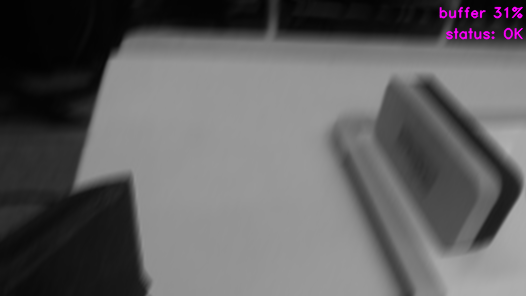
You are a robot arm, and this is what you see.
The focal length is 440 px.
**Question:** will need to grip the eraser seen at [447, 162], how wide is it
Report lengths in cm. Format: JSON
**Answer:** {"value_cm": 5.5}

